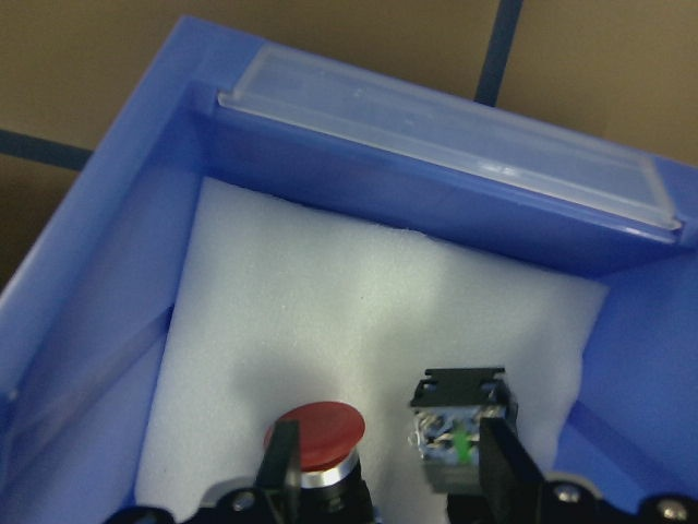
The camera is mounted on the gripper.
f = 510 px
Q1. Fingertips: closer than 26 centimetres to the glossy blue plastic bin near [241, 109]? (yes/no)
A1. yes

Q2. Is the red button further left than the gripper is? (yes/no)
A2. yes

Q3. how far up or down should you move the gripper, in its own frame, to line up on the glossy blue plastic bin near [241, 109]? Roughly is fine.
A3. up: 10 centimetres

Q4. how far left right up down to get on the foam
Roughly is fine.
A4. left: 3 centimetres and up: 4 centimetres

